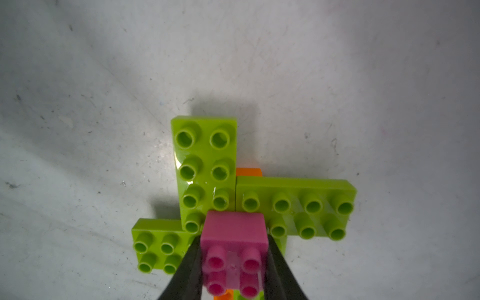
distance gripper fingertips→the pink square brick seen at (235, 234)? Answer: 2.2 cm
